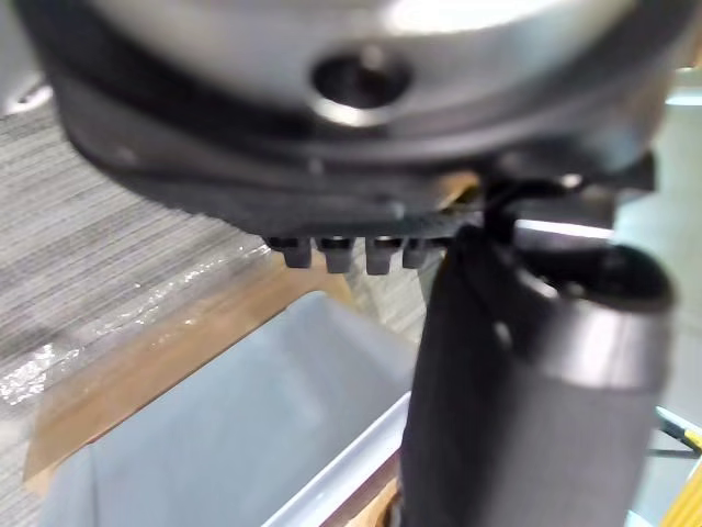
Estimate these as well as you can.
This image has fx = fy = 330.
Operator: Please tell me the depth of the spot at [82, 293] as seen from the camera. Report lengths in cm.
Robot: ~58.7 centimeters
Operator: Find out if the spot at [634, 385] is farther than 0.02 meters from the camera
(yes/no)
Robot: yes
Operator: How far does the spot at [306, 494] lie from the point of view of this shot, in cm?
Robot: ~29.9 centimeters
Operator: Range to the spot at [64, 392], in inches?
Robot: ~22.3 inches
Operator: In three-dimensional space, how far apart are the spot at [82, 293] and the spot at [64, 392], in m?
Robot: ~0.174 meters
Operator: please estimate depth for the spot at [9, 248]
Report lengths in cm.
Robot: ~50.2 centimeters
